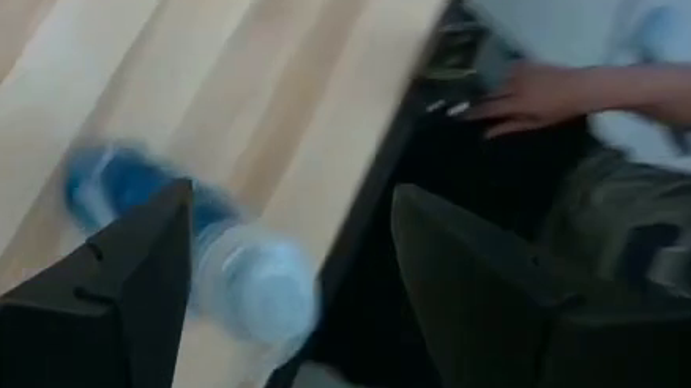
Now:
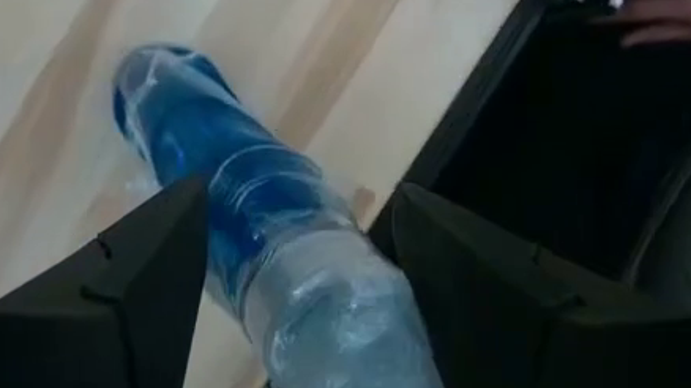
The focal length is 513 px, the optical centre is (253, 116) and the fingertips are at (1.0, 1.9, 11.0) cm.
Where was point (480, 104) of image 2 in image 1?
[380, 190]
